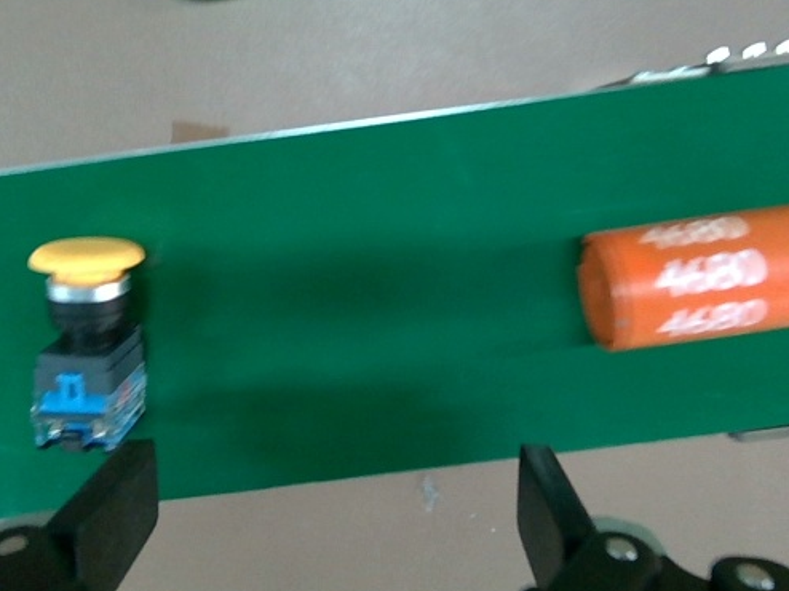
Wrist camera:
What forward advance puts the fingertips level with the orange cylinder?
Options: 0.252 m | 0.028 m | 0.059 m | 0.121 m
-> 0.059 m
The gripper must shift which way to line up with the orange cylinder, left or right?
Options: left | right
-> right
